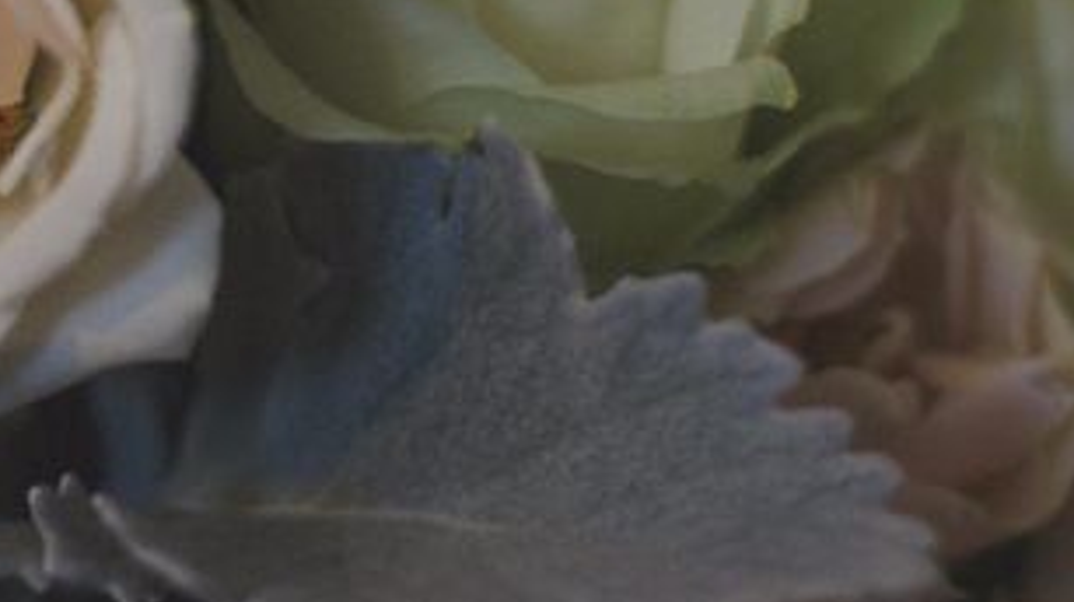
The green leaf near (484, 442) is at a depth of 263 millimeters.
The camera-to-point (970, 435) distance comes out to 294 millimeters.
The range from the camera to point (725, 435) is 252 millimeters.
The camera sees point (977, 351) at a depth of 303 millimeters.
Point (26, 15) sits 256 millimeters from the camera.
